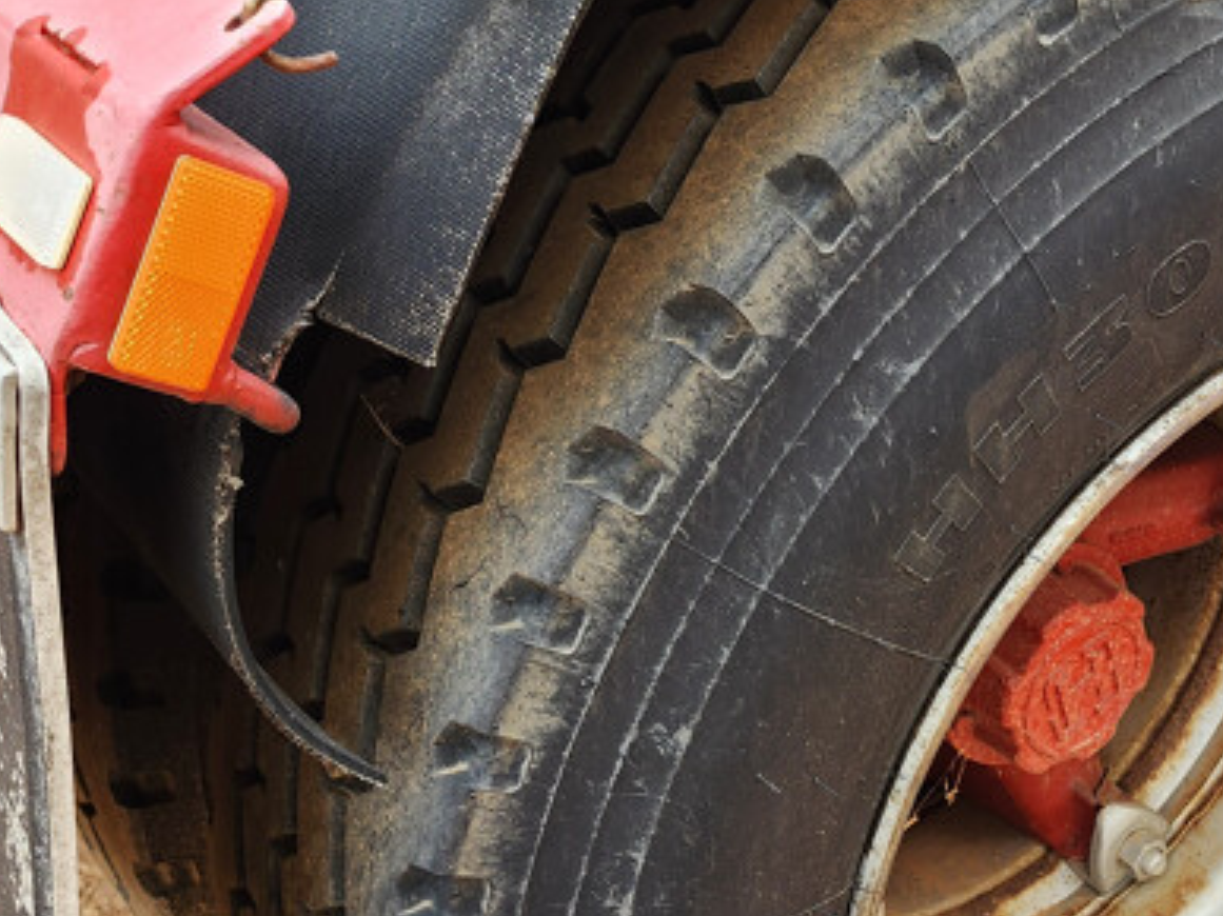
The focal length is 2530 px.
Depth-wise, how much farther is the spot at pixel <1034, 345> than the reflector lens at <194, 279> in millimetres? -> 248 mm
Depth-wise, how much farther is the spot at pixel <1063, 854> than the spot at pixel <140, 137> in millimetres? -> 807 mm
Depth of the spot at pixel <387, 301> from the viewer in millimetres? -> 1118 mm
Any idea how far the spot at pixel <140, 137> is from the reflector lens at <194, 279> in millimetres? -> 61 mm
